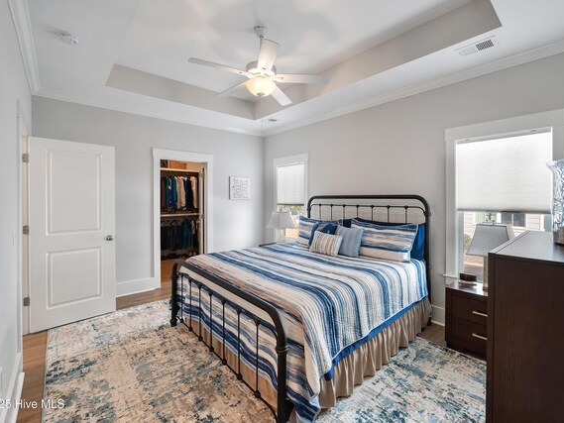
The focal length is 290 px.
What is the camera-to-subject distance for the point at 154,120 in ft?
14.6

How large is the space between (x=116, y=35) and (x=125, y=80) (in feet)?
4.33

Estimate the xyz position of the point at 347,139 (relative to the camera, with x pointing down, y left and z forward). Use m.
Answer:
(-1.05, -0.95, 4.16)

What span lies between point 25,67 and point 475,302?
15.4ft

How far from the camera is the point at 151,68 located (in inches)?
146

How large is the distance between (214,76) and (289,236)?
9.53 feet

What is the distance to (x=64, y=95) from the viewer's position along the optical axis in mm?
3725

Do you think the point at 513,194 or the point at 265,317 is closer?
the point at 265,317

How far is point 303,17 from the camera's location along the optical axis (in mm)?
2650

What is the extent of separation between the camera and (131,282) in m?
4.30

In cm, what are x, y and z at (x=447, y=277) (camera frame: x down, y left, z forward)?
(73, -182, 311)

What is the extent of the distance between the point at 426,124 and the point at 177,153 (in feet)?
11.8

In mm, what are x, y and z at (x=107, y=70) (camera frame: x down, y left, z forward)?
(-1489, 1839, 3130)

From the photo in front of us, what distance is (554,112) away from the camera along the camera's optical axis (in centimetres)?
239

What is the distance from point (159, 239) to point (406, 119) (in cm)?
391

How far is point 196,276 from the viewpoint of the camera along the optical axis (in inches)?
113

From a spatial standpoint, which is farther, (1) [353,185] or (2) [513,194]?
(1) [353,185]

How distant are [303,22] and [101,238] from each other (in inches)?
132

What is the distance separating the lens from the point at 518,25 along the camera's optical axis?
2158 mm

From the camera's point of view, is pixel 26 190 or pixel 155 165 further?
pixel 155 165

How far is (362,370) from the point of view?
216 cm

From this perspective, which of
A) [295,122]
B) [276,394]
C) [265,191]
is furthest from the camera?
[265,191]

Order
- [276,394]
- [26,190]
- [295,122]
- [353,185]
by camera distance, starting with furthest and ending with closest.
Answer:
[295,122] → [353,185] → [26,190] → [276,394]
